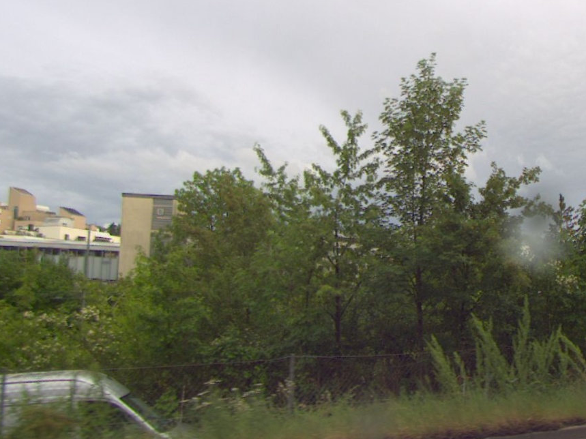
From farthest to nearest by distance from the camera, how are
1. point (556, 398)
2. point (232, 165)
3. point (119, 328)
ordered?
point (232, 165) > point (119, 328) > point (556, 398)

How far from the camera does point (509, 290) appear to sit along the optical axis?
14361mm

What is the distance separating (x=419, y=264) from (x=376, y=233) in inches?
96.4

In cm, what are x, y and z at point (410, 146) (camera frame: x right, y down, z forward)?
(272, -163, 1551)

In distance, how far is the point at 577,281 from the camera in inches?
584

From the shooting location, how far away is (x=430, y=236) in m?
13.0

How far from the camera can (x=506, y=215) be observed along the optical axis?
13769 millimetres

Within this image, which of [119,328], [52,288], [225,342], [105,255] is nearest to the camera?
[225,342]

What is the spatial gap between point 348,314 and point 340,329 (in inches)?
15.4

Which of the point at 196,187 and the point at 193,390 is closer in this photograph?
the point at 193,390

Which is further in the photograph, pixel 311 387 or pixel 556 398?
pixel 311 387

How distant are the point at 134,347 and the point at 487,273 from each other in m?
8.46

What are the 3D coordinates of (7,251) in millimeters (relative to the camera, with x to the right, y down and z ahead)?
(-23613, 2696, 60236)

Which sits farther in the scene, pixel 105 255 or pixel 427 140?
pixel 105 255

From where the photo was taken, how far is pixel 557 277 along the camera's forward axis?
44.2 feet

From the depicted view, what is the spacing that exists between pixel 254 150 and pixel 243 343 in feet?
13.5

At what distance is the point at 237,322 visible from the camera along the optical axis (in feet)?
59.9

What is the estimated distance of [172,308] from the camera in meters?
15.3

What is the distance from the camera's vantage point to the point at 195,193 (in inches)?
2283

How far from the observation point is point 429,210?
1533 centimetres

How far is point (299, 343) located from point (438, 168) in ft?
15.7

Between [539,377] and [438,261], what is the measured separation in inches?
210

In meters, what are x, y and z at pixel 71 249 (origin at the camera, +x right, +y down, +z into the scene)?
(-20.50, 2.82, 66.78)
